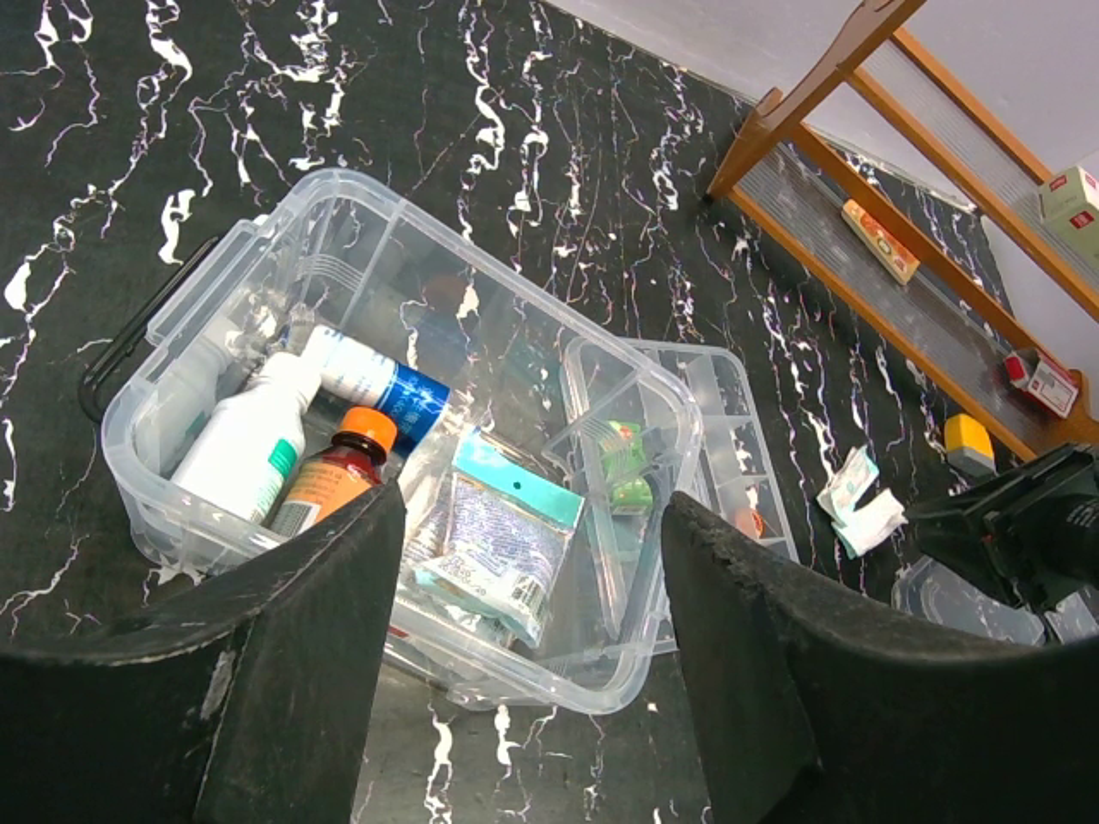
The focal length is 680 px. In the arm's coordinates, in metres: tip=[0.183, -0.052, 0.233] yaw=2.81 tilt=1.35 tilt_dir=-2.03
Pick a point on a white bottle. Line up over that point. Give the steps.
White bottle: pixel (237, 464)
Where the gripper would land: (320, 629)
Error right in the picture ≈ -0.053 m
Error up in the picture ≈ 0.061 m
Picture right, in the arm's axes = (cos(yaw), sin(yaw)) = (cos(2.81), sin(2.81)) = (-0.946, 0.326)
Picture up, in the arm's axes = (-sin(yaw), cos(yaw)) = (-0.326, -0.946)
Move = error right × picture right + error up × picture up = -0.053 × (-0.946, 0.326) + 0.061 × (-0.326, -0.946) = (0.030, -0.075) m
Goal = tip + move = (0.183, -0.052) + (0.030, -0.075) = (0.213, -0.127) m
Length of the move = √(0.030² + (-0.075)²) = 0.081 m
Lined up before the move (within 0.02 m)? 0.081 ≥ 0.02, so no
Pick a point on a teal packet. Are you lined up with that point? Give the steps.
Teal packet: pixel (512, 519)
Where the gripper would land: (320, 629)
Error right in the picture ≈ 0.081 m
Error up in the picture ≈ 0.056 m
Picture right, in the arm's axes = (cos(yaw), sin(yaw)) = (cos(2.81), sin(2.81)) = (-0.946, 0.326)
Picture up, in the arm's axes = (-sin(yaw), cos(yaw)) = (-0.326, -0.946)
Move = error right × picture right + error up × picture up = 0.081 × (-0.946, 0.326) + 0.056 × (-0.326, -0.946) = (-0.095, -0.027) m
Goal = tip + move = (0.183, -0.052) + (-0.095, -0.027) = (0.088, -0.079) m
Length of the move = √((-0.095)² + (-0.027)²) = 0.099 m
Lined up (within 0.02 m)? 0.099 ≥ 0.02, so no
